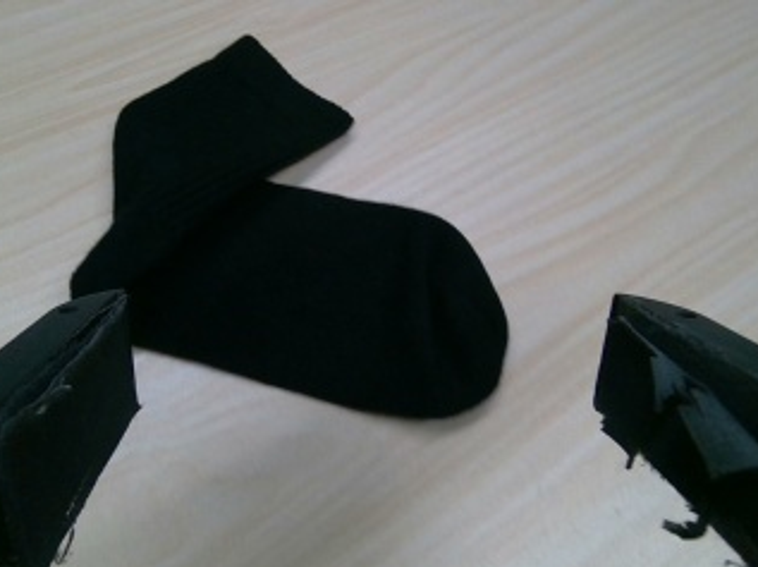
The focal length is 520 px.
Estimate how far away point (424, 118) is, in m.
0.24
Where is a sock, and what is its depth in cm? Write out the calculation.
Position in the image: (312, 290)
Endpoints: (116, 169), (487, 279)
Size in pixels = √((487 − 116)² + (279 − 169)²) = 387 px
Real size ≈ 15.1 cm
Depth = focal length × real size / size in pixels = 520 × 15.1 / 387 = 20.3 cm
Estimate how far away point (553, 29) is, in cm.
27.1
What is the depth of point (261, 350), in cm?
18.1
